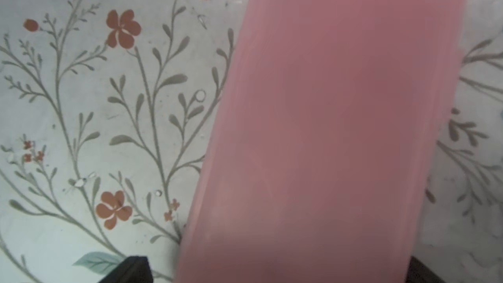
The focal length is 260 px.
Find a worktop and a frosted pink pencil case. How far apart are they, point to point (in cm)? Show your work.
Worktop: pixel (60, 97), depth ≈ 13.0 cm
Frosted pink pencil case: pixel (345, 75), depth ≈ 11.1 cm
Difference in the image plane ≈ 13.5 cm
Depth difference = 13.0 − 11.1 = 1.9 cm
Total distance = √(difference in the image plane² + depth difference²) = √(13.5² + 1.9²) = 13.6 cm
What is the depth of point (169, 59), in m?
0.124
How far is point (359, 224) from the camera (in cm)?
10.4
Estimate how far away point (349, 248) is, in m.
0.103
